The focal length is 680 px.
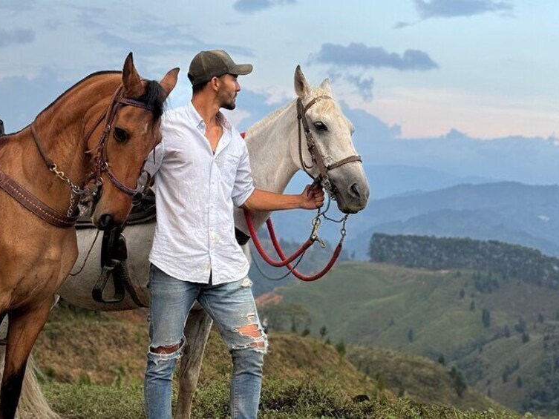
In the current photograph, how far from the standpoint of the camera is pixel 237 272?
4361 millimetres

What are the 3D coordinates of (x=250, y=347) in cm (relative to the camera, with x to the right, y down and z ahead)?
(-18, 88, 433)

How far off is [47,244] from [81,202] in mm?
345

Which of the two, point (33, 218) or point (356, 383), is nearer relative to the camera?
point (33, 218)

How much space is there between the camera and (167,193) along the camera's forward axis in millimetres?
4276

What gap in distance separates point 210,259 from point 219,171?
56 centimetres

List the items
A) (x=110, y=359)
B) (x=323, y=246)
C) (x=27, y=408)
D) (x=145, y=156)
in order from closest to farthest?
(x=145, y=156) → (x=323, y=246) → (x=27, y=408) → (x=110, y=359)

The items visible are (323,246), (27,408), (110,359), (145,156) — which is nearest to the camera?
(145,156)

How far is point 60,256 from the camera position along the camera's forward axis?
4.42 meters

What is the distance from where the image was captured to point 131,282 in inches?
206

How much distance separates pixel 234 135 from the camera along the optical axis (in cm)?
457

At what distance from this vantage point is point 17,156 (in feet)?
14.8

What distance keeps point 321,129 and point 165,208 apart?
4.75ft

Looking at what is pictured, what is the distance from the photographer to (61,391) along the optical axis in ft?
31.0

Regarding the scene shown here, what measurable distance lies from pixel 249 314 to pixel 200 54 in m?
1.70

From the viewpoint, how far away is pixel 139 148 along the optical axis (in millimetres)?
3971

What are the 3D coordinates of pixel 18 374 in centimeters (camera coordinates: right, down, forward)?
(-176, 111, 463)

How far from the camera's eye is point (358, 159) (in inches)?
194

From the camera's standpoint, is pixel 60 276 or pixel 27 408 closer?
pixel 60 276

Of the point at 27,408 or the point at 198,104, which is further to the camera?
the point at 27,408

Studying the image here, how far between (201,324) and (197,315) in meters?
0.12

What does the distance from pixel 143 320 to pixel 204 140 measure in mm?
19929

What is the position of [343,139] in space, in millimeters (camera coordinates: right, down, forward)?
(470, -514, 5011)
